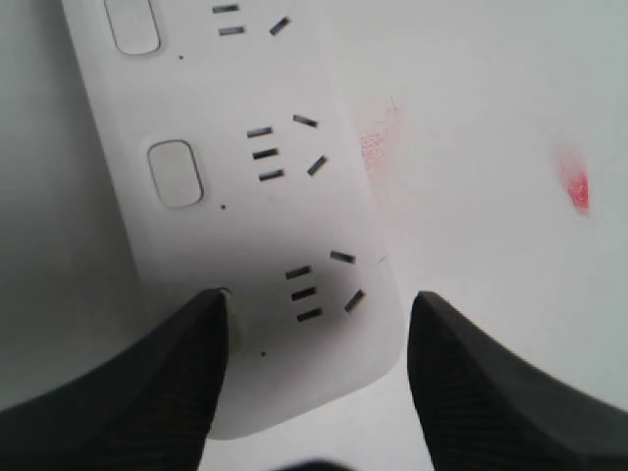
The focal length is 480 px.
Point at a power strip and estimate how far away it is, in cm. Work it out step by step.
Position in the image: (230, 142)
Endpoints: (125, 225), (362, 160)
Span in the image = √((362 − 125)² + (225 − 160)²) = 246 px
Physical span ≈ 7.0 cm
Depth = focal length × physical span / span in the image = 480 × 7.0 / 246 = 13.7 cm
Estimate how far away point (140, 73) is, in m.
0.126
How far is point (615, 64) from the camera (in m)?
0.227
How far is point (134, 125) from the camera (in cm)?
12.6
